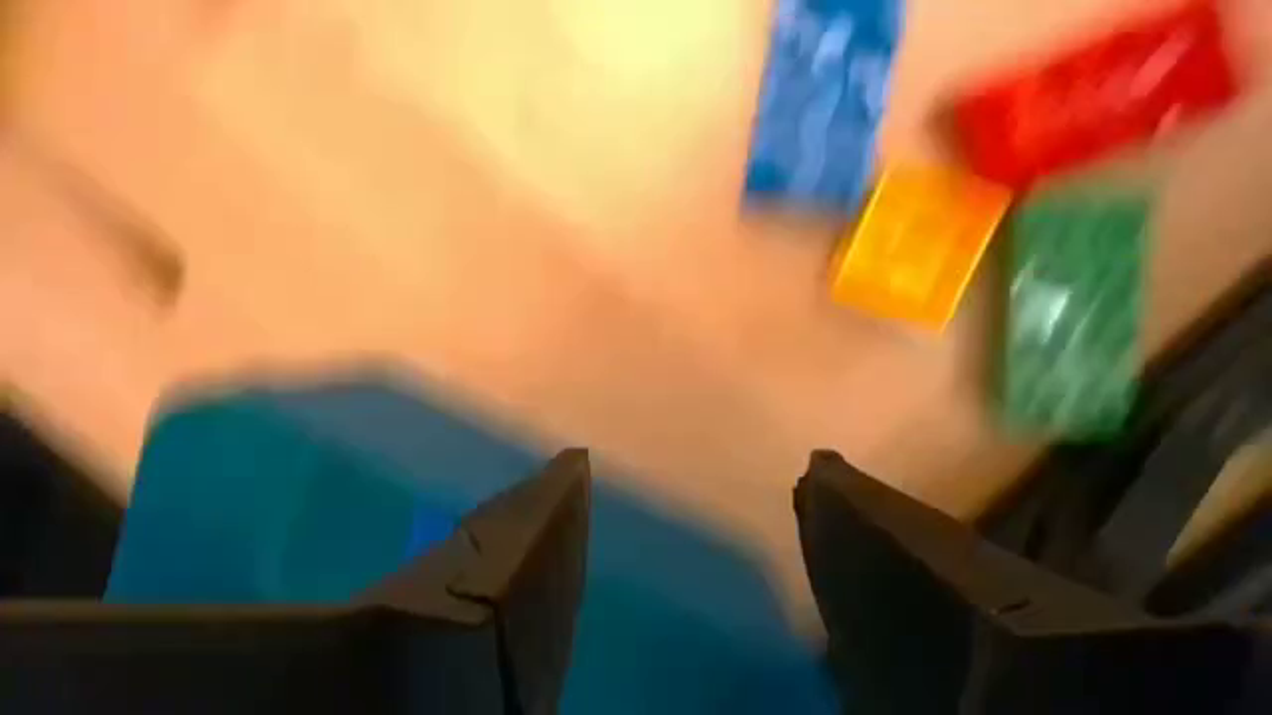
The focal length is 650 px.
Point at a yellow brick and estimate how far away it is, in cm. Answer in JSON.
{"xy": [911, 251], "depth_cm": 16.7}
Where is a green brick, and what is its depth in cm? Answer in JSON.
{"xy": [1076, 279], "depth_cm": 16.6}
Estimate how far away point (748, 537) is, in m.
0.218
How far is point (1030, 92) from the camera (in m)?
0.158
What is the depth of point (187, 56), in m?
0.205
